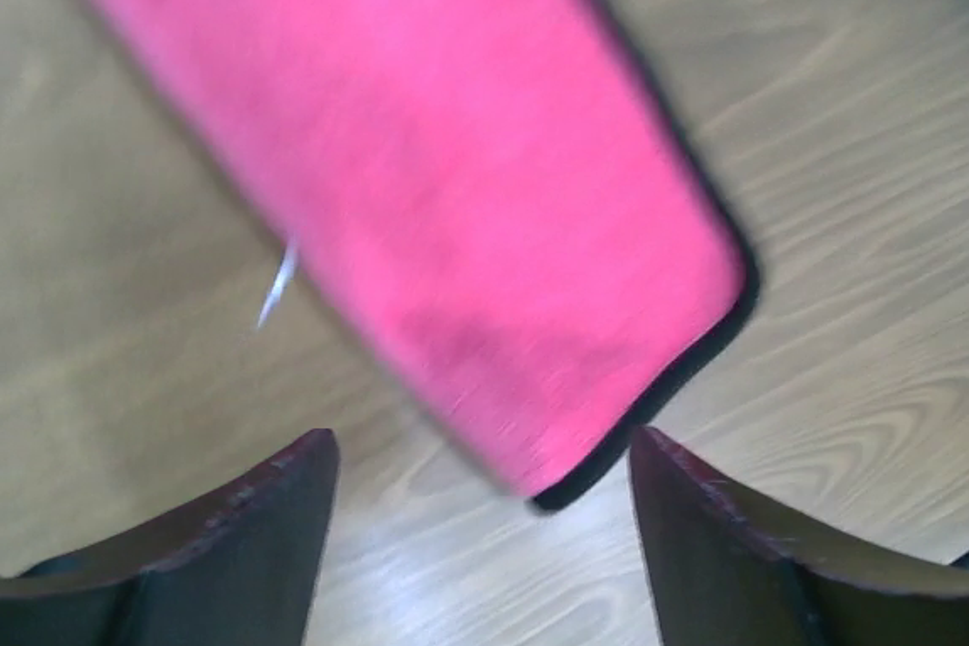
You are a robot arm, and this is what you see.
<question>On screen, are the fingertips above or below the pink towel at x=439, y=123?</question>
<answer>Below</answer>
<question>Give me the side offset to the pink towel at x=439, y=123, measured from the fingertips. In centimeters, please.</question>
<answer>1.4 cm to the left</answer>
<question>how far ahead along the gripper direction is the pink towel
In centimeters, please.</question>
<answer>Roughly 12.3 cm</answer>
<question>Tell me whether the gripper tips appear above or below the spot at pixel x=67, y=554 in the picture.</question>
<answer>Above</answer>
